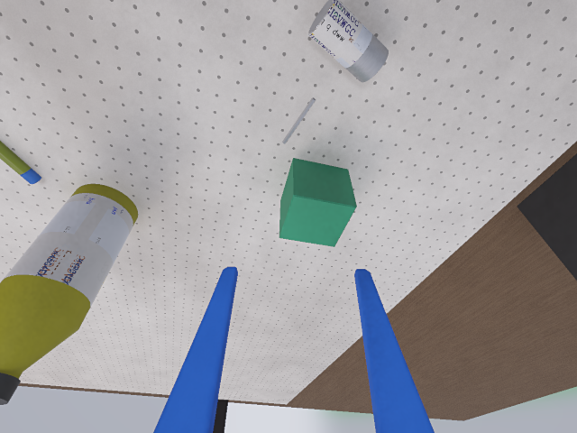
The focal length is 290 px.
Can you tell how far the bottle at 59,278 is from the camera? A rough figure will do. 23 cm
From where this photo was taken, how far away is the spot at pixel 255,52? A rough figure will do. 21 cm
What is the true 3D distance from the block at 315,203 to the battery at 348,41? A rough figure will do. 12 cm
